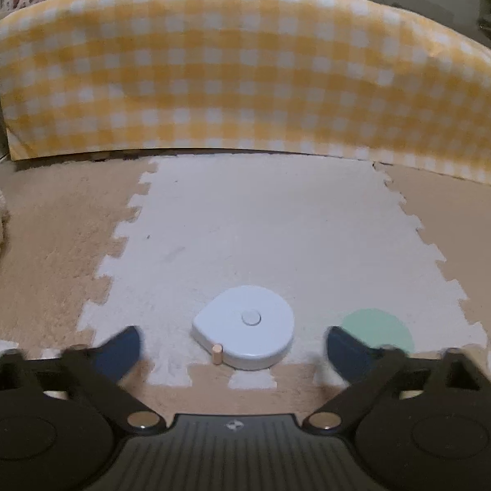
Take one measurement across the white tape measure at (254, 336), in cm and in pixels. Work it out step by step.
Real size ≈ 5.4 cm
Endpoints: (217, 295), (277, 362)
Size in pixels = sqrt((277 - 217)^2 + (362 - 295)^2) = 90 px
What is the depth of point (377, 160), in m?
0.374
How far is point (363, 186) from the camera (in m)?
0.323
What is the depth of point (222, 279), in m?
0.218
